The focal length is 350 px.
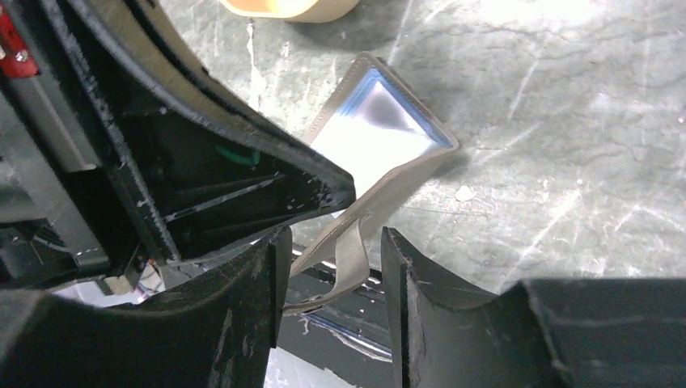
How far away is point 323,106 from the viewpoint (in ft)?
0.806

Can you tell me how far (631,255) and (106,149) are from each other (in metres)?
0.232

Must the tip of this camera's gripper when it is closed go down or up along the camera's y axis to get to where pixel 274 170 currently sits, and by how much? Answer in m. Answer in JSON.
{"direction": "up", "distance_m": 0.028}

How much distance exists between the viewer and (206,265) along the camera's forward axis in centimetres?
38.2

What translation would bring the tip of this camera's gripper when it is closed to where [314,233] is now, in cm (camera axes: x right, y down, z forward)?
(-2.3, 1.5, 13.9)

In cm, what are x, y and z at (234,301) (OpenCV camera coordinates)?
(-2.6, 2.5, 7.8)

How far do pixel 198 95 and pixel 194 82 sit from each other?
0.46 inches

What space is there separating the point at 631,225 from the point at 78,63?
23.2 centimetres

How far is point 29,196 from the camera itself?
11.0 cm

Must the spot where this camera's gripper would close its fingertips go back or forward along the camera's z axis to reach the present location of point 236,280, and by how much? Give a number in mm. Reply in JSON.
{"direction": "back", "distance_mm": 59}

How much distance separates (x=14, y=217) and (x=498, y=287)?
234mm

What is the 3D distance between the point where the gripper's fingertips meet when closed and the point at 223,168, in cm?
5.3

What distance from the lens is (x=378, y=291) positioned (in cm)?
26.8

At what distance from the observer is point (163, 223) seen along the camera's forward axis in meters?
0.127

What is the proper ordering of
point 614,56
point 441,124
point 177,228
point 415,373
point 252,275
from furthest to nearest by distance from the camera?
point 441,124
point 614,56
point 177,228
point 252,275
point 415,373

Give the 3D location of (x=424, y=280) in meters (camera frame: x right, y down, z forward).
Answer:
(0.019, 0.022, 0.089)

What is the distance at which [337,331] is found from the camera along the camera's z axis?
0.987ft

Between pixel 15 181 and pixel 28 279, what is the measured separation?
0.306 metres

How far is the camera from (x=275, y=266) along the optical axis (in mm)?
118

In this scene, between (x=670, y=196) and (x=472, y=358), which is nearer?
(x=472, y=358)

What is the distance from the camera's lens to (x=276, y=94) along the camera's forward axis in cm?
26.8

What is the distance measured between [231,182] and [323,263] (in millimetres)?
164

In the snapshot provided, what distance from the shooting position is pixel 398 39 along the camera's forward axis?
20.6 centimetres

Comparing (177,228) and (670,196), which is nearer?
(177,228)

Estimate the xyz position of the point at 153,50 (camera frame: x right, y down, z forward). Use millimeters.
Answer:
(-62, -45, 110)

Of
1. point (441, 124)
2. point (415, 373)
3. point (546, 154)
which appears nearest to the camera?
point (415, 373)

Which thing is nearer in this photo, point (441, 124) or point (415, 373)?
point (415, 373)
